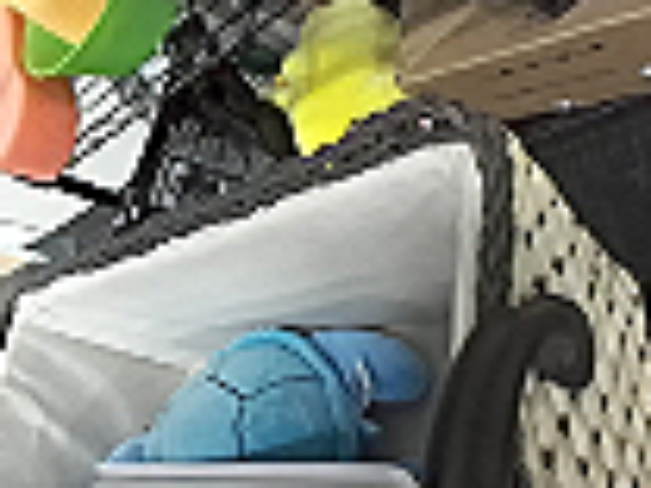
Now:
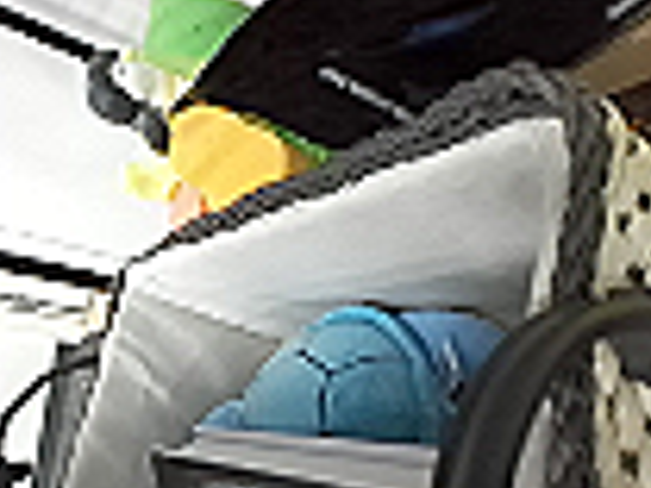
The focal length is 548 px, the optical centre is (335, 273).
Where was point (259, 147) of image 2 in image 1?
out of view
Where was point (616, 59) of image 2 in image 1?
out of view
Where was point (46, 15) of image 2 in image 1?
out of view
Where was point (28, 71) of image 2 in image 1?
out of view
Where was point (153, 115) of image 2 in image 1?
out of view
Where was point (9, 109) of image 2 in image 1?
out of view
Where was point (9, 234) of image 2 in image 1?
out of view
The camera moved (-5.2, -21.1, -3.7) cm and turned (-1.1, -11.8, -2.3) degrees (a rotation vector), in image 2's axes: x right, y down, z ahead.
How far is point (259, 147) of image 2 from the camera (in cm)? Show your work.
Same point in image 1: out of view, so can't triangulate
Estimated depth ≈ 54.9 cm
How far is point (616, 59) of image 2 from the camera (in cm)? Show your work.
Same point in image 1: out of view, so can't triangulate
Estimated depth ≈ 34.7 cm
